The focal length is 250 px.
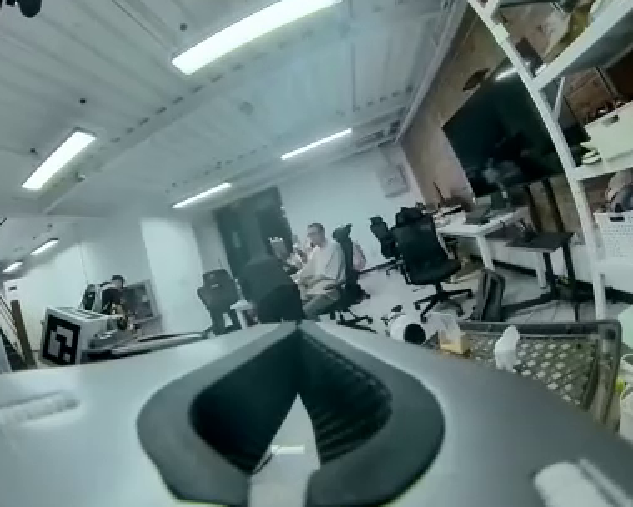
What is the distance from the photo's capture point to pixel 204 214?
4.635 m

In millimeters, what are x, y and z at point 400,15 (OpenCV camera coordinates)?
(827, -2104, 1599)

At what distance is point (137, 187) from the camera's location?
11.849 ft

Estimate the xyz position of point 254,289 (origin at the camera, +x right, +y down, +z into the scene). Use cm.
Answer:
(-47.4, 28.3, 191.3)

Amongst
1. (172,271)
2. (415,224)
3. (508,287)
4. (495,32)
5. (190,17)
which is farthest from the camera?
(172,271)

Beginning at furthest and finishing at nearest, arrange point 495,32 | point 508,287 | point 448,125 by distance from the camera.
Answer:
point 508,287, point 448,125, point 495,32

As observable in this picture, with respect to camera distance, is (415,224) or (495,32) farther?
(415,224)

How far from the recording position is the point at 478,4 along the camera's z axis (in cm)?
71.8

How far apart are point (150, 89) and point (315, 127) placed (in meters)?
2.655

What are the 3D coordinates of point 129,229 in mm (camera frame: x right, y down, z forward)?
(-3227, -291, 3691)

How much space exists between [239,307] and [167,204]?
3.172 m

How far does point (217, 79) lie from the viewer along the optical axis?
1.913 metres

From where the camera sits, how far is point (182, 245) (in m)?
4.426

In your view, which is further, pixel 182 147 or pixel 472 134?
pixel 182 147

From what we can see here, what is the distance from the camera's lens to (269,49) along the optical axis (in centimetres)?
176.3

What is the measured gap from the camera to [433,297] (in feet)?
8.463

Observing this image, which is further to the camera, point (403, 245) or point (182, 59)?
point (403, 245)

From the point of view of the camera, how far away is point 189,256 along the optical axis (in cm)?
452.4

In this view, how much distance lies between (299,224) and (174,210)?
8.154 ft

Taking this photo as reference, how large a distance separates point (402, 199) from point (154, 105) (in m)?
4.219

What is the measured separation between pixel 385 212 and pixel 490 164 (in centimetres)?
298.3

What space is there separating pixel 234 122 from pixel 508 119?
296.5 cm

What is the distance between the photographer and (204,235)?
15.196ft
